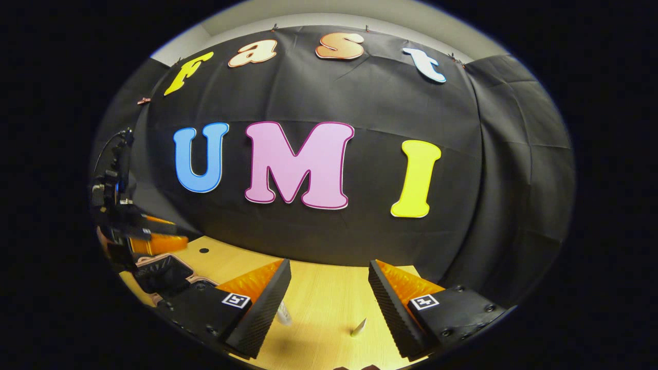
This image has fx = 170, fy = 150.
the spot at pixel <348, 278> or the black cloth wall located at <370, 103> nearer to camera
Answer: the black cloth wall located at <370, 103>
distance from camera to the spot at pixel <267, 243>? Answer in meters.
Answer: 0.616 m
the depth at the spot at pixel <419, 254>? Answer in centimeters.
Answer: 57.2 cm
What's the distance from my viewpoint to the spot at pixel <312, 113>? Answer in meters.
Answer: 0.469 m
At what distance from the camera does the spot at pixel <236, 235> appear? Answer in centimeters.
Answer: 62.3 cm
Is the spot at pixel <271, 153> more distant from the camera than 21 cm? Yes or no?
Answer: yes
